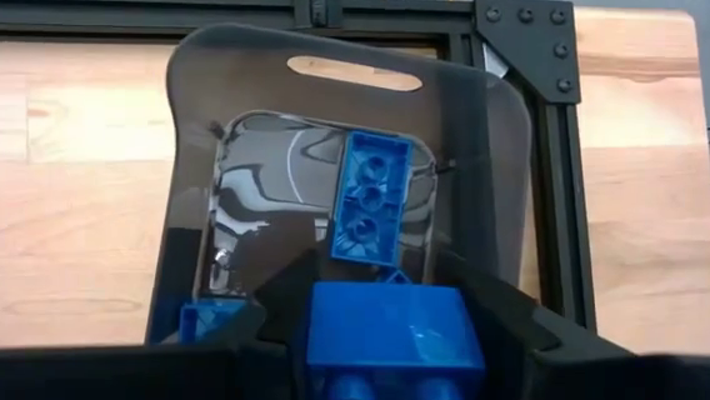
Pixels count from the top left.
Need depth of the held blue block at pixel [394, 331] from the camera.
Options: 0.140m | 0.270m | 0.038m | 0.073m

0.073m

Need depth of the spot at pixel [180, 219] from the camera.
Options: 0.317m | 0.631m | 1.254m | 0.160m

0.160m

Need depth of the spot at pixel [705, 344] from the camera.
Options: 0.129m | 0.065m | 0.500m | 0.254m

0.254m

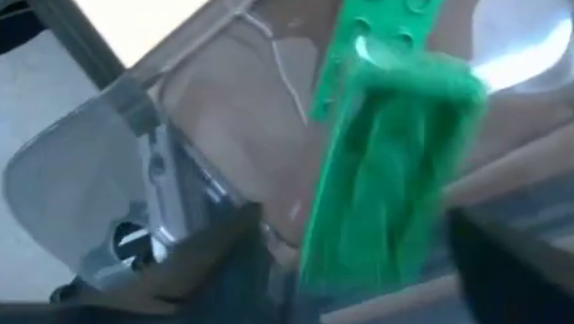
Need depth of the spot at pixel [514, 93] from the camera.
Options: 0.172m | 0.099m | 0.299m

0.172m

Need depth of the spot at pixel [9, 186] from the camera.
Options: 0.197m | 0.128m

0.128m

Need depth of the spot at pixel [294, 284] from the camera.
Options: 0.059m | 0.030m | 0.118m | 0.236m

0.236m

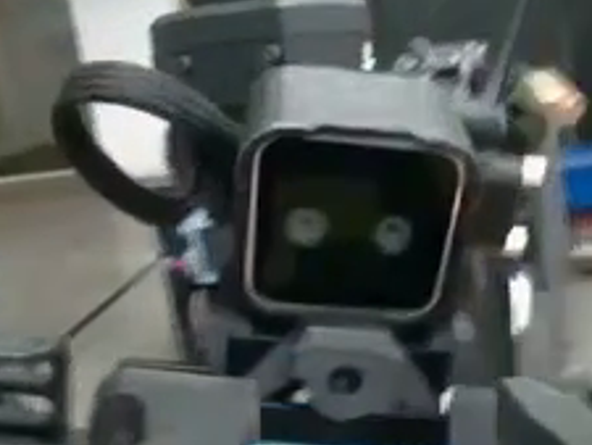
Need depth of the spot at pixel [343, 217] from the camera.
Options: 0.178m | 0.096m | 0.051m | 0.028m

0.178m

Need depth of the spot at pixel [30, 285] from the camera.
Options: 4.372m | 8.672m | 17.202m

4.372m

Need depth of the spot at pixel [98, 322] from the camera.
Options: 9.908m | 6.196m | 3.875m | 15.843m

3.875m

